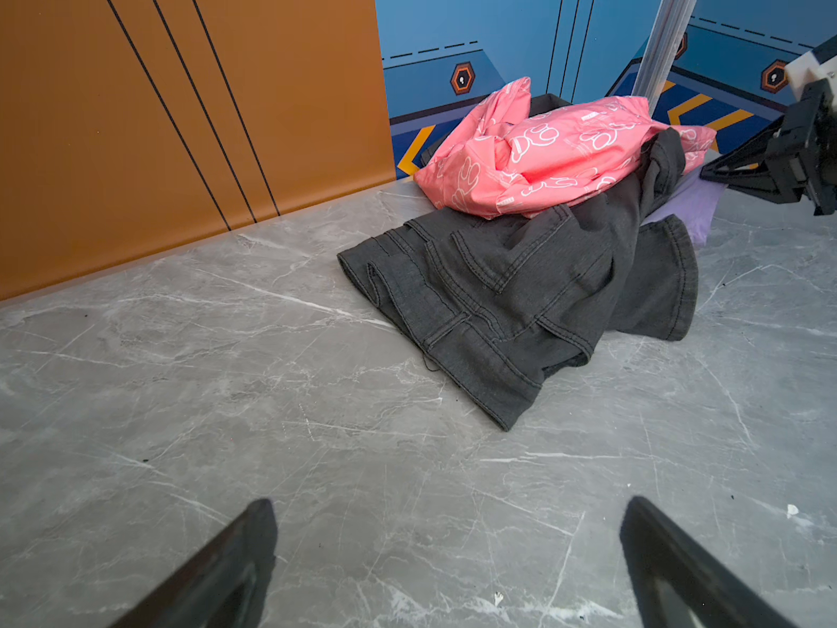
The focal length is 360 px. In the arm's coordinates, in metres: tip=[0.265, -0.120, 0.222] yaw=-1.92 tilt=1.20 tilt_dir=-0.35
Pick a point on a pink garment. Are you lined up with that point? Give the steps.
Pink garment: pixel (512, 163)
Spot straight below the gripper: (451, 609)
Error right in the image ≈ 0.076 m
Error up in the image ≈ 0.388 m
Image right, in the arm's axes = (cos(yaw), sin(yaw)) = (cos(-1.92), sin(-1.92)) = (-0.342, -0.940)
Image up, in the arm's axes = (-sin(yaw), cos(yaw)) = (0.940, -0.342)
Move = error right · image right + error up · image up = 0.076 · (-0.342, -0.940) + 0.388 · (0.940, -0.342) = (0.339, -0.204) m
Goal = tip + move = (0.265, -0.120) + (0.339, -0.204) = (0.604, -0.324) m
Length of the move = √(0.339² + (-0.204)²) = 0.396 m
Lined up (within 0.02 m)? 0.396 ≥ 0.02, so no
